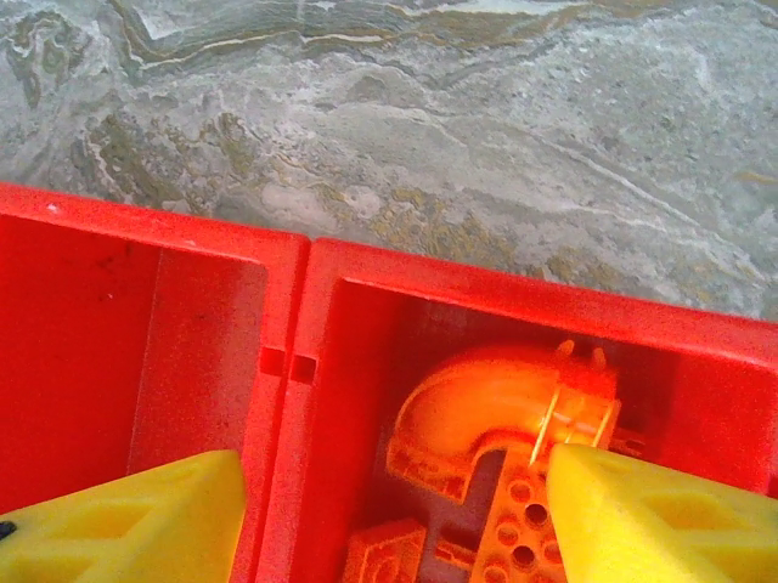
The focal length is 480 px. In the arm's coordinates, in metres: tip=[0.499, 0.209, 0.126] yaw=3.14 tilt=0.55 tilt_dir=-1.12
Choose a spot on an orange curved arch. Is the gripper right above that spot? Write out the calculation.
Orange curved arch: at (486, 407)
Going straight down, the gripper lands at: (449, 403)
Gap right in the picture ≈ 0.013 m
Gap up in the picture ≈ -0.001 m
Picture right, in the arm's axes = (cos(yaw), sin(yaw)) = (cos(3.14), sin(3.14)) = (-1.000, 0.002)
Picture up, in the arm's axes = (-sin(yaw), cos(yaw)) = (-0.002, -1.000)
Move = gap right · picture right + gap up · picture up = 0.013 · (-1.000, 0.002) + (-0.001) · (-0.002, -1.000) = (-0.013, 0.001) m
Target = tip + move = (0.499, 0.209) + (-0.013, 0.001) = (0.486, 0.210) m
Length of the move = √((-0.013)² + 0.001²) = 0.013 m
Lined up (within 0.02 m)? 0.013 < 0.02, so yes
